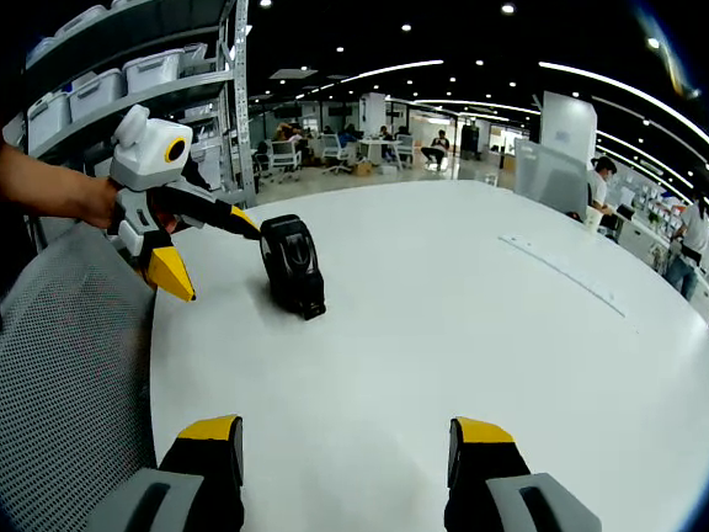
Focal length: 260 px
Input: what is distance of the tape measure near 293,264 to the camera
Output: 9.8in
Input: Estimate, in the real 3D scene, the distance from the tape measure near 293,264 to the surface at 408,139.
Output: 209.5in
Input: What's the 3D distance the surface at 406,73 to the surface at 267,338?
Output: 225.2in
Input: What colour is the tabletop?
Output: The tabletop is white.
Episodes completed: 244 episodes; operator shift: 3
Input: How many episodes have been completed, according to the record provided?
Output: 244 episodes
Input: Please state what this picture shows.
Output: The picture shows a wide-angle view of a white table in an office-like room, with gripper jaws at the lower edge and a hand-held device touching a black object on the table.
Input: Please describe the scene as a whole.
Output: A large white table occupies most of the view, with a dark object on it and a person's hand at the left holding a device with yellow-tipped jaws. Metal shelves holding pale bins stand at the upper left. Several people, chairs and desks are visible in the background beneath ceiling lights.
